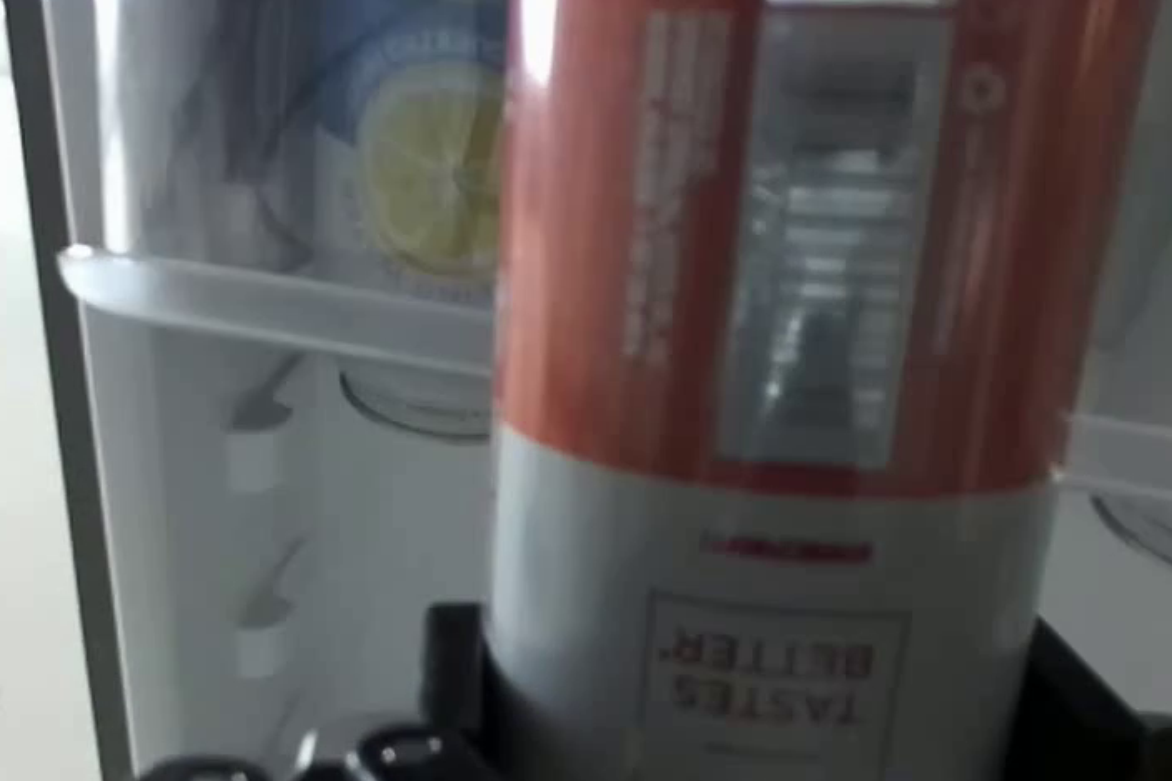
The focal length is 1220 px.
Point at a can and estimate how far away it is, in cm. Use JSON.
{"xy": [823, 100], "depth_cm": 10.9}
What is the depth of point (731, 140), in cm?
11.2
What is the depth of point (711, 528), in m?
0.12
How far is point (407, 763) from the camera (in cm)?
11.9
